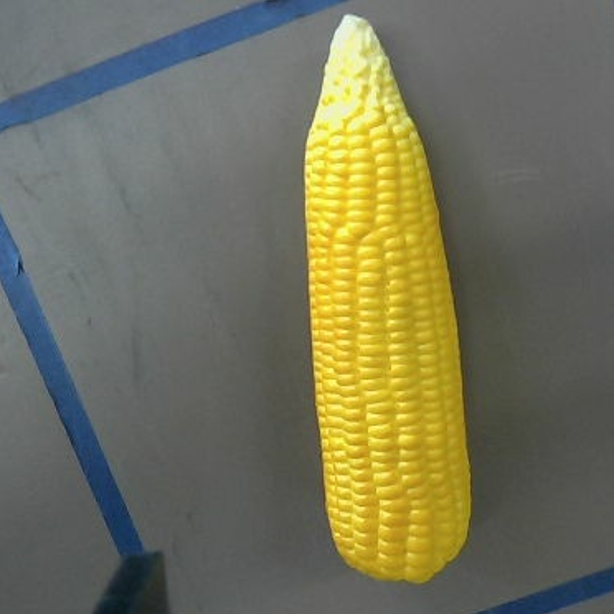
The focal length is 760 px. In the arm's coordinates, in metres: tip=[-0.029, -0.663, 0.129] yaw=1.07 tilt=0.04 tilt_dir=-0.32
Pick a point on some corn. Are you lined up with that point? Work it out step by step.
Corn: pixel (388, 398)
Where the gripper would land: (371, 443)
Gap right in the picture ~ 0.006 m
Gap up in the picture ~ 0.015 m
Picture right, in the arm's axes = (cos(yaw), sin(yaw)) = (cos(1.07), sin(1.07)) = (0.480, 0.877)
Picture up, in the arm's axes = (-sin(yaw), cos(yaw)) = (-0.877, 0.480)
Move = gap right * picture right + gap up * picture up = 0.006 * (0.480, 0.877) + 0.015 * (-0.877, 0.480) = (-0.010, 0.012) m
New position = tip + move = (-0.029, -0.663) + (-0.010, 0.012) = (-0.039, -0.651) m
Length of the move = sqrt((-0.010)**2 + 0.012**2) = 0.016 m
Lined up (within 0.02 m)? 0.016 < 0.02, so yes
